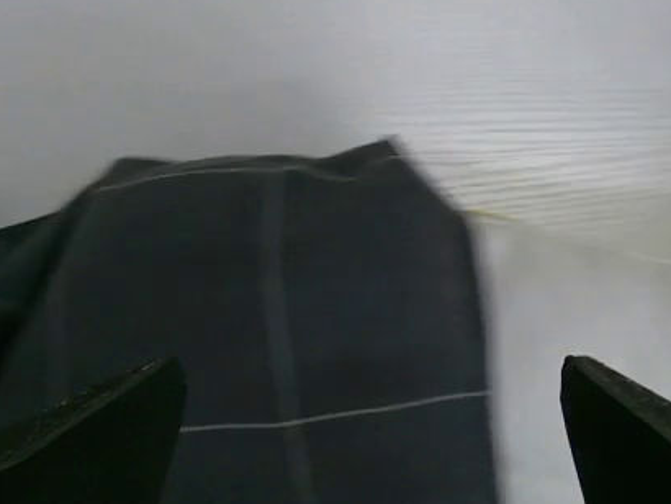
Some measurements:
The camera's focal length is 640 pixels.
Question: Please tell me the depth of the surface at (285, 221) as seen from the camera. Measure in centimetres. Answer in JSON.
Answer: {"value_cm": 24.9}

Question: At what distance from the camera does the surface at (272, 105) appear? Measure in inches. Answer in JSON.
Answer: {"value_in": 12.9}

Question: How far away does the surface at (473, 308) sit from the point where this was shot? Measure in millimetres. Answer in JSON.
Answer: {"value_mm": 252}

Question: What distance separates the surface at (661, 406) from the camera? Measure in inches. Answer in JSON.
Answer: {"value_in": 4.0}

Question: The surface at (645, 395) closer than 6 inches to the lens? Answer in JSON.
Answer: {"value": true}

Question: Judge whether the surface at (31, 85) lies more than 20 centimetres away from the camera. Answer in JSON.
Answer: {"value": true}

